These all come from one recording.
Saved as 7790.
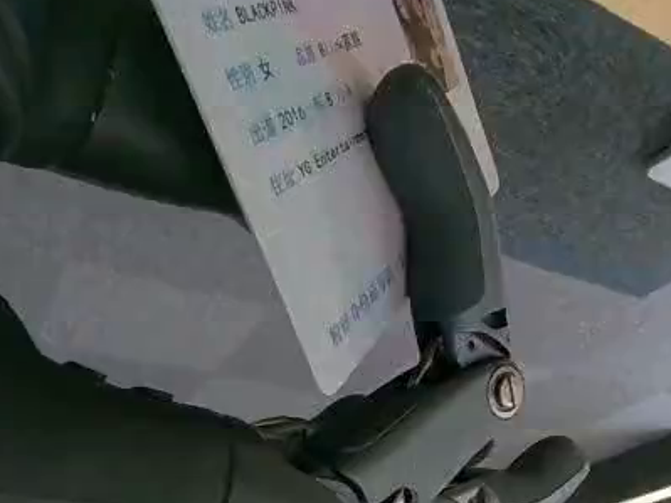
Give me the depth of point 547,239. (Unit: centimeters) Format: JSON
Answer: {"result_cm": 168}
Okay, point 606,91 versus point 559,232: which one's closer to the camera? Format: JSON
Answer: {"result": "point 606,91"}
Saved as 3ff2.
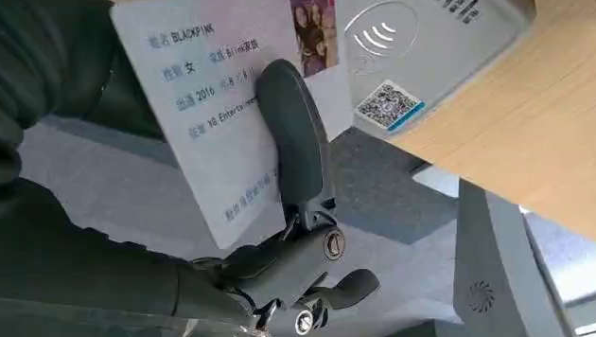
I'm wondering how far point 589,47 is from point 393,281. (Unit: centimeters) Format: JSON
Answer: {"result_cm": 230}
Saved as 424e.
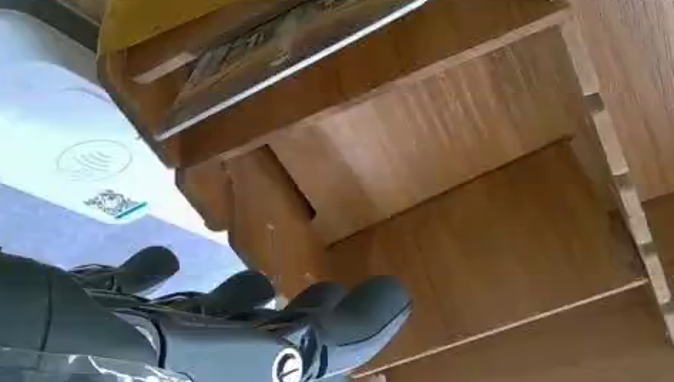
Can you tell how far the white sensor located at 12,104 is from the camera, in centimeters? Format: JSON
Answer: {"result_cm": 20}
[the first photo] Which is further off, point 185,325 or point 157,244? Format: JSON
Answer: {"result": "point 185,325"}
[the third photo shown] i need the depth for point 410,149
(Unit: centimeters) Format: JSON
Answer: {"result_cm": 21}
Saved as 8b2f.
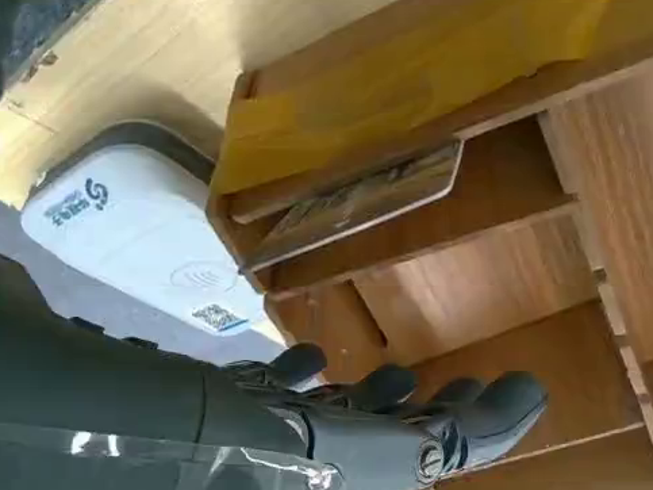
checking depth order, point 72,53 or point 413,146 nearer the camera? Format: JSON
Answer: {"result": "point 413,146"}
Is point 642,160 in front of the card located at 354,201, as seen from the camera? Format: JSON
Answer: {"result": false}
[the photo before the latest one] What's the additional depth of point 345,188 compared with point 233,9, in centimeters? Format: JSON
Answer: {"result_cm": 9}
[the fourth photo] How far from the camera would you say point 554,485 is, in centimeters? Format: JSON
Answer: {"result_cm": 22}
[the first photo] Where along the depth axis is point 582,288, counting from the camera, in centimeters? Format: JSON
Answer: {"result_cm": 188}
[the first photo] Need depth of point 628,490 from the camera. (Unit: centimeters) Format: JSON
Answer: {"result_cm": 304}
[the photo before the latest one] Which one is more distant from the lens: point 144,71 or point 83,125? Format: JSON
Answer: {"result": "point 83,125"}
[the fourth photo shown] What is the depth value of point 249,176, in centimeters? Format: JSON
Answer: {"result_cm": 18}
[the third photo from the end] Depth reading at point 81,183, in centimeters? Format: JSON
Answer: {"result_cm": 144}
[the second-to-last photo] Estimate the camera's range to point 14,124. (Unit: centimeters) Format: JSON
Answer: {"result_cm": 21}
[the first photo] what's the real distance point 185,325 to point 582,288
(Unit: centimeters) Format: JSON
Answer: {"result_cm": 104}
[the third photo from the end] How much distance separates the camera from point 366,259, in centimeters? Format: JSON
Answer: {"result_cm": 210}
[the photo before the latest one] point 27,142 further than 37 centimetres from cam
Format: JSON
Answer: {"result": false}
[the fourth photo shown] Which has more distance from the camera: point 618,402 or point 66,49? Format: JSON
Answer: {"result": "point 66,49"}
